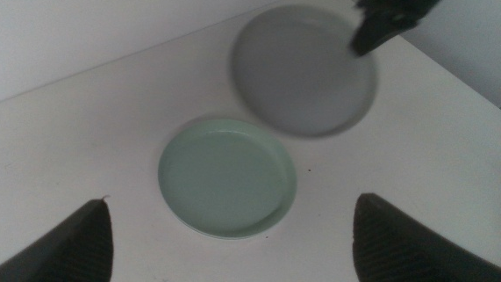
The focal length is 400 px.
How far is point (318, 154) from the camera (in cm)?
57.8
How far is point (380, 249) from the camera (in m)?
0.101
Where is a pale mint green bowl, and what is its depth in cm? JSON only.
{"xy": [226, 175], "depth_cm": 54.0}
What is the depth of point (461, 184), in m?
0.560
